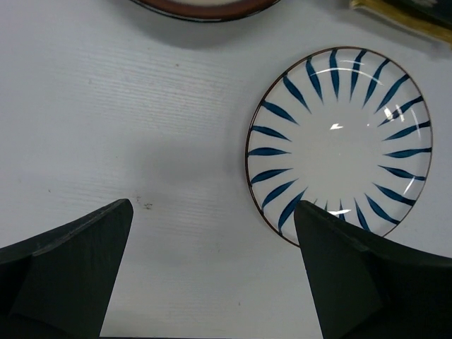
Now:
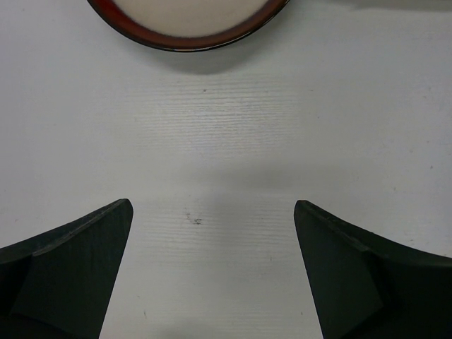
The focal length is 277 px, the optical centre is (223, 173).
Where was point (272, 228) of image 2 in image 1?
[225, 221]
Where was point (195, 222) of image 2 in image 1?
[145, 206]
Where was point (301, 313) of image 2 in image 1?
[240, 304]
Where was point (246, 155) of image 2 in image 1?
[211, 144]
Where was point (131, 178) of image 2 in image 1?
[74, 148]
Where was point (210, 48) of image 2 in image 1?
[199, 20]
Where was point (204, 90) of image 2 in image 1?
[177, 64]
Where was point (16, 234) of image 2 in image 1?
out of view
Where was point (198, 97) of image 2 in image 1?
[169, 70]
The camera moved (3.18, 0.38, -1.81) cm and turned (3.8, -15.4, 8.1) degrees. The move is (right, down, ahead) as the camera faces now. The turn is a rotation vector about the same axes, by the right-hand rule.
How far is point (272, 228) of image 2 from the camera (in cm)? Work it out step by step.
Match in image 1: (225, 221)
Lens distortion: small
With the camera's turn undone = (225, 221) rotated by (-3.8, 15.4, -8.1) degrees = (310, 236)
Parallax in x = 310 - 272 = 38 px
Pixels from centre = 310 - 223 = 87 px
Depth = (focal length * move right - pixels from centre * move ahead) / parallax = (277 * 3.18 - 87 * (-1.81)) / 38 = (880.86 - (-157.47)) / 38 = 1038.33 / 38 = 27.3 cm
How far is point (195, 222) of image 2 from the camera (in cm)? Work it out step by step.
Match in image 1: (145, 206)
Lens distortion: small
With the camera's turn undone = (145, 206) rotated by (-3.8, 15.4, -8.1) degrees = (227, 229)
Parallax in x = 227 - 195 = 32 px
Pixels from centre = 227 - 223 = 4 px
Depth = (focal length * move right - pixels from centre * move ahead) / parallax = (277 * 3.18 - 4 * (-1.81)) / 32 = (880.86 - (-7.24)) / 32 = 888.1 / 32 = 27.8 cm
